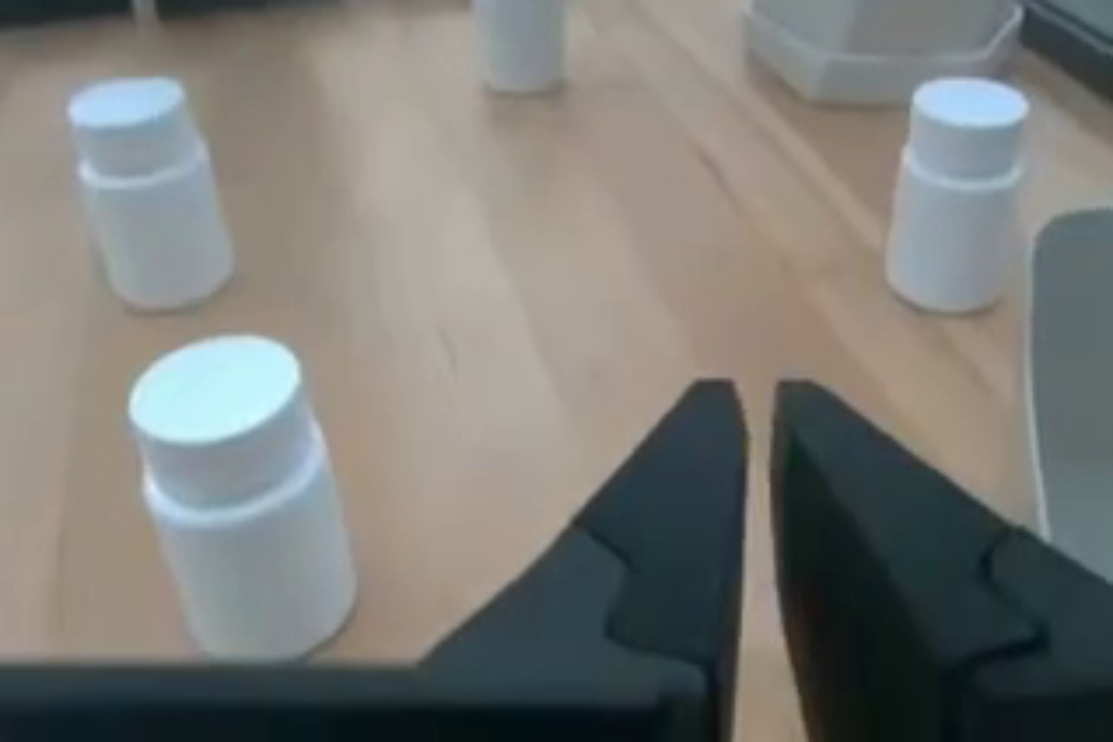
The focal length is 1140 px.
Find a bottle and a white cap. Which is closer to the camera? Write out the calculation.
Bottle: pixel (243, 491), depth ≈ 24.2 cm
White cap: pixel (134, 124), depth ≈ 35.1 cm
Depths: 24.2 < 35.1
Answer: bottle
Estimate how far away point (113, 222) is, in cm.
36.7
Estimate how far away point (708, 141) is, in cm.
48.6
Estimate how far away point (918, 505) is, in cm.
7.7
